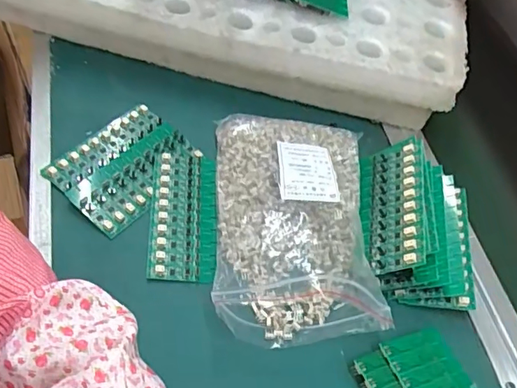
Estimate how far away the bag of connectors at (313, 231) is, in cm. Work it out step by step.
Opposite edges: (298, 121), (298, 345)
True size ≈ 20.2 cm
Size in the image = 345 - 121 = 224 px
Focal length ≈ 480 px
Depth = focal length * true size / size in the image = 480 * 20.2 / 224 = 43.3 cm
